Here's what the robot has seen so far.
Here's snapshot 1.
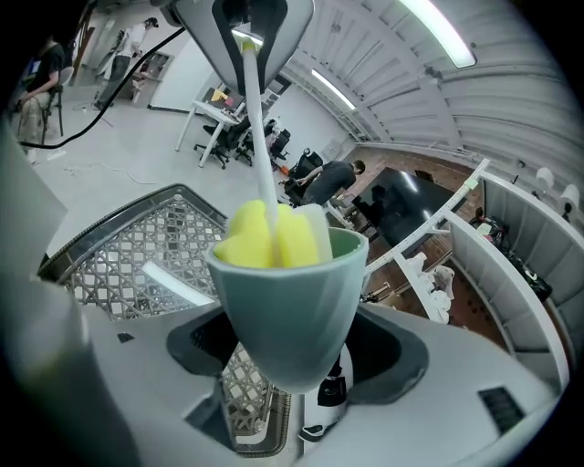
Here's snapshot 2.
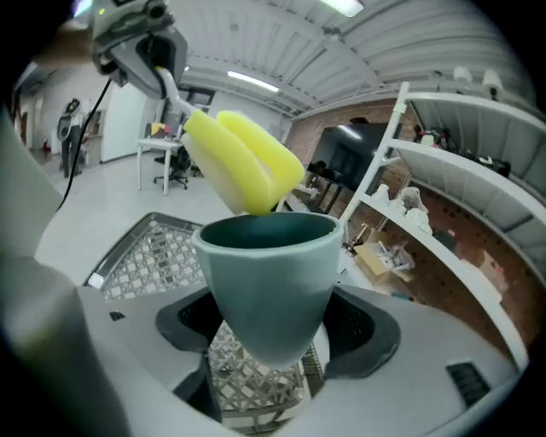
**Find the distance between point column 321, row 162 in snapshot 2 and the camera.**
1.55 metres

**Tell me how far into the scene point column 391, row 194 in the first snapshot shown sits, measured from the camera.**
1.26 metres

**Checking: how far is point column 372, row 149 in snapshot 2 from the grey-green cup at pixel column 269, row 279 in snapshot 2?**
1.36 metres

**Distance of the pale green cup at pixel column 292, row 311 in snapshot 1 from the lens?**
0.06 metres

